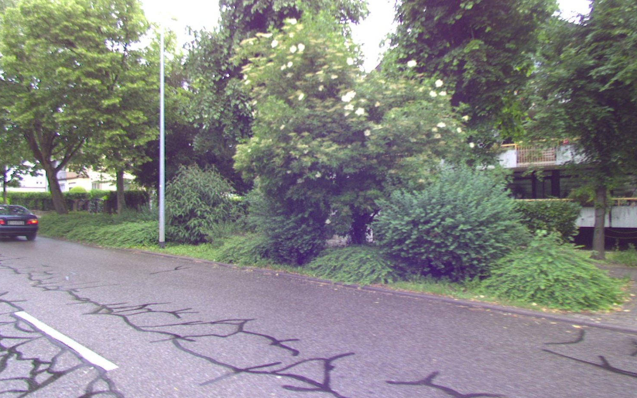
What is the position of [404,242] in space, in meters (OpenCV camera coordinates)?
(1.62, 0.81, 8.04)

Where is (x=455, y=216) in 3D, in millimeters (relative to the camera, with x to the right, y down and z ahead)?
(2461, 299, 7661)

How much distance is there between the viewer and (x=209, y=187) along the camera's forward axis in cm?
1496

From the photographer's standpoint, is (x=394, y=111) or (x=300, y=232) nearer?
(x=394, y=111)

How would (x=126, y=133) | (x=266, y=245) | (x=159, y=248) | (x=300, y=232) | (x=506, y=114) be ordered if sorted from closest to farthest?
(x=300, y=232) < (x=266, y=245) < (x=506, y=114) < (x=159, y=248) < (x=126, y=133)

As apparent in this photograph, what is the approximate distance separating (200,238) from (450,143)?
9.18 meters

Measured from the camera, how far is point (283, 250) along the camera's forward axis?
1074 centimetres

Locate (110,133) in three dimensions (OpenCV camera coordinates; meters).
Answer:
(-7.24, -2.22, 14.96)

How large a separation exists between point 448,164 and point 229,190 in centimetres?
953

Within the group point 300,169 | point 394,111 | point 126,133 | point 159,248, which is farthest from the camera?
point 126,133

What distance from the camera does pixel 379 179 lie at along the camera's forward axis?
30.1ft

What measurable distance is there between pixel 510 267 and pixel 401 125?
10.1 feet

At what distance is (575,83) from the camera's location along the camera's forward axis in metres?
9.22

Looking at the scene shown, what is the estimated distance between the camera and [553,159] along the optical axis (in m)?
19.6

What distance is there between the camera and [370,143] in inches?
342

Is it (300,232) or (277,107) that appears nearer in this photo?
(277,107)

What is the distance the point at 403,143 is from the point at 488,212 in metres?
2.26

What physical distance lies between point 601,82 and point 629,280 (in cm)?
402

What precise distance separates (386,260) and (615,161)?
20.6 ft

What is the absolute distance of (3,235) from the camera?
14.8 metres

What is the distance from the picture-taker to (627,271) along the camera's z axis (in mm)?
8980

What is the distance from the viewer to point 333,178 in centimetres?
938
